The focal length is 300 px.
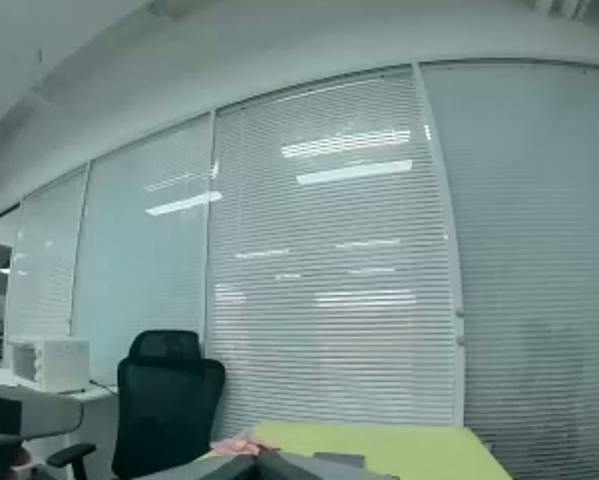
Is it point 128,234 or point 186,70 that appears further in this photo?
point 186,70

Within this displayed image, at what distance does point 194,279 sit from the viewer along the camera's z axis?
1.38 meters

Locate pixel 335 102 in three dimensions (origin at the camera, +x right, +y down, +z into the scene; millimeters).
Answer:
(184, -690, 1499)

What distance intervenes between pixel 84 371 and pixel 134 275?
1.890 ft

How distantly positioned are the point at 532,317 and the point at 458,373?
1.191ft

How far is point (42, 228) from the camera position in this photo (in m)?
1.92

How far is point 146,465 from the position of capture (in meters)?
0.91

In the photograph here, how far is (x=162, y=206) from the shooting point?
1.59 meters

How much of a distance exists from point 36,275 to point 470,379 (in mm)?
2763

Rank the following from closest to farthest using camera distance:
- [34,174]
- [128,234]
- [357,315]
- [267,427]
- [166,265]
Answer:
[267,427] → [357,315] → [166,265] → [128,234] → [34,174]

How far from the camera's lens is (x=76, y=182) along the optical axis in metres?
1.93

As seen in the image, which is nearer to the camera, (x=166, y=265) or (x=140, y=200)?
(x=166, y=265)

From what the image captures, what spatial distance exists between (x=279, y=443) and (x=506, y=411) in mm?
851

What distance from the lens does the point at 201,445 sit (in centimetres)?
98.6

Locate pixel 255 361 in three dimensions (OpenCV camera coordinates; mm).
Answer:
(-181, 510, 1184)

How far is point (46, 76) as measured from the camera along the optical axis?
2.37m

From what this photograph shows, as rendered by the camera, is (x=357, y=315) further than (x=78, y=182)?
No

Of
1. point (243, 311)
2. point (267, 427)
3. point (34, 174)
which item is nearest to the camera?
point (267, 427)

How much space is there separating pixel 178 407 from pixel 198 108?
5.420 feet

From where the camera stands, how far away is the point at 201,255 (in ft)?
4.64

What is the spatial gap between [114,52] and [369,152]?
2543mm

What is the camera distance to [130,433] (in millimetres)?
963

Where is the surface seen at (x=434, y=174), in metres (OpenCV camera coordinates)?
(0.569, -0.288, 1.251)
